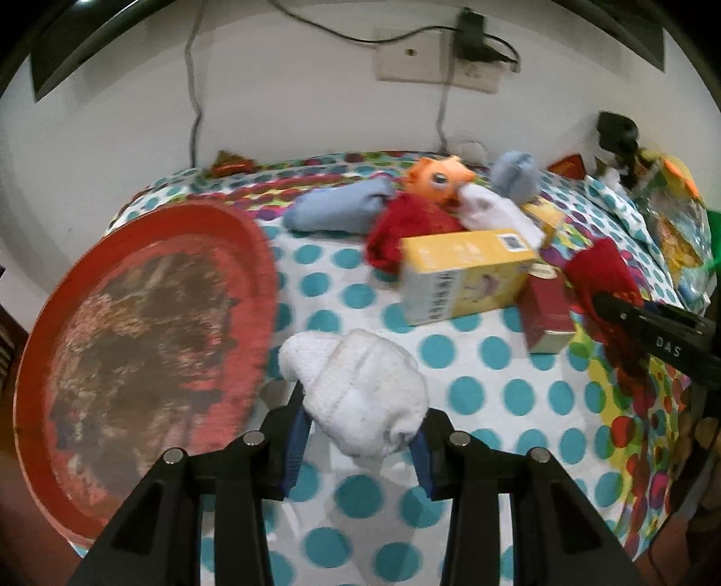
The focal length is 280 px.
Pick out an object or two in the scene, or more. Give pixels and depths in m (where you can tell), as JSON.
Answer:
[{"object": "dark red box", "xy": [548, 316], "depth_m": 0.145}, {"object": "orange toy", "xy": [440, 178], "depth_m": 0.216}, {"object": "rolled white sock", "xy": [361, 397], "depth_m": 0.096}, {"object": "yellow box", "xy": [464, 275], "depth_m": 0.147}, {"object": "red tray", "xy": [253, 253]}]

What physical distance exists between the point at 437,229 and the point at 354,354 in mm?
122

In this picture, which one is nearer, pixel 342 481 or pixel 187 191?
pixel 342 481

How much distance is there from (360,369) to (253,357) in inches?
2.35

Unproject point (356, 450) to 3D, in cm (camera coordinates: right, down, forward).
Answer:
(0.0, 5.0, 9.1)

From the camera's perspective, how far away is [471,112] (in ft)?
0.962

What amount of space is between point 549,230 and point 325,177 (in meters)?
0.261

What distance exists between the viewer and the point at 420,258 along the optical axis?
0.146 metres

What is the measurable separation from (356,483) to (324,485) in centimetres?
1.7

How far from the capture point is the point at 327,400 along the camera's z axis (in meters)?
0.097

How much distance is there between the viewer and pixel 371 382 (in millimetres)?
97

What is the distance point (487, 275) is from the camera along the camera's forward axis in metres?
0.151

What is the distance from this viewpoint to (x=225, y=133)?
1.027 ft

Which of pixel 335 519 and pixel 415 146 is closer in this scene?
pixel 335 519

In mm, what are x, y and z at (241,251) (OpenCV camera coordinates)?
(-102, -54, 229)

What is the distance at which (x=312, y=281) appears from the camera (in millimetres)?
208

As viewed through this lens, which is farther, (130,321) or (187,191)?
(187,191)

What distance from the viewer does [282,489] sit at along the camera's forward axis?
0.062 metres
